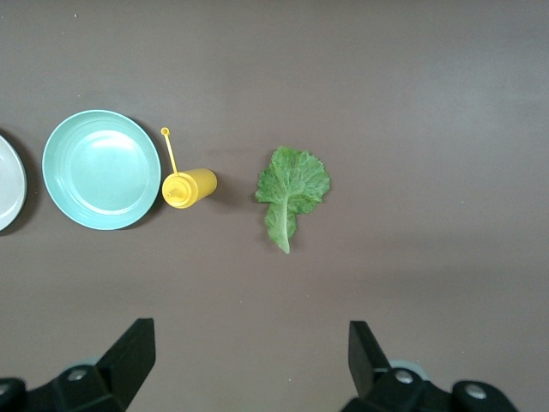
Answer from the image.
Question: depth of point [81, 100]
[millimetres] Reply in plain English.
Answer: The estimated depth of point [81, 100] from the camera is 557 mm.

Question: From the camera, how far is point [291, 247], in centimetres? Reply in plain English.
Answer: The camera is separated from point [291, 247] by 58.7 cm.

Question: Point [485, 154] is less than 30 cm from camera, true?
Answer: no

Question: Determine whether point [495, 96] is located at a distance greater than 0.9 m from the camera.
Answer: no

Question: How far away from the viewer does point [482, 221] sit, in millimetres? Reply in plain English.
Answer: The z-distance from the camera to point [482, 221] is 573 mm.

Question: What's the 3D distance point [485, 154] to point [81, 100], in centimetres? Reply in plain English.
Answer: The distance of point [485, 154] from point [81, 100] is about 69.1 cm.

